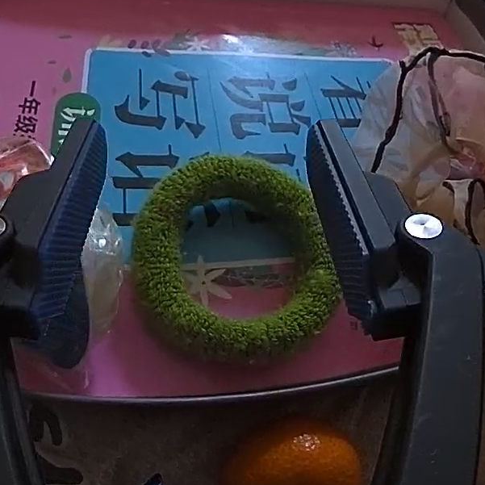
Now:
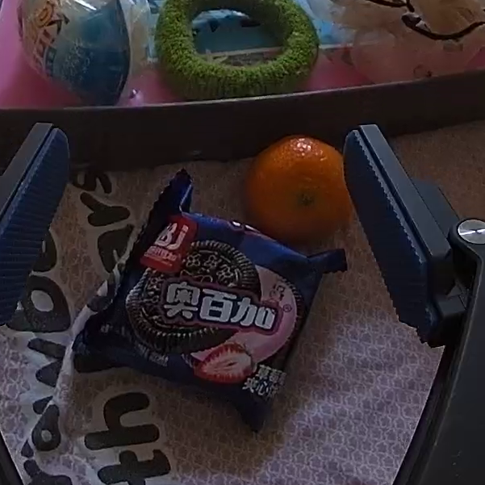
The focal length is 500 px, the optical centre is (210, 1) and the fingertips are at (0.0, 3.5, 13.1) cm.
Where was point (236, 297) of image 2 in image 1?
out of view
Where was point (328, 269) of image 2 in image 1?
out of view
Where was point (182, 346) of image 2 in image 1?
out of view
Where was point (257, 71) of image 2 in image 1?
[262, 331]
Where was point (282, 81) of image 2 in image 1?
[293, 346]
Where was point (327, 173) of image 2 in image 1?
[333, 481]
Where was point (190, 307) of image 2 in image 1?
out of view
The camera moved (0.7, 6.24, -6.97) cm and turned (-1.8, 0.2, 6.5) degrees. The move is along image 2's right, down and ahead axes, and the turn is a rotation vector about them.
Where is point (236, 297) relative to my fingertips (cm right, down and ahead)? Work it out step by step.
In image 1: out of view, so can't triangulate
Estimated depth ≈ 12.8 cm
Right of the camera ≈ 0.8 cm
Down from the camera ≈ 8.7 cm
From the fingertips = (right, down, depth) - fingertips = (0.8, 8.7, 12.8) - (0.0, 3.5, 13.1) = (0.8, 5.2, -0.3) cm
Would the fingertips close on that exact spot? no
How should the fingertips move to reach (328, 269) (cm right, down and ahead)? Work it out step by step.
In image 1: out of view, so can't triangulate
Estimated depth ≈ 14.6 cm
Right of the camera ≈ 3.9 cm
Down from the camera ≈ 8.9 cm
From the fingertips = (right, down, depth) - fingertips = (3.9, 8.9, 14.6) - (0.0, 3.5, 13.1) = (3.9, 5.4, 1.5) cm
Would the fingertips close on that exact spot? no
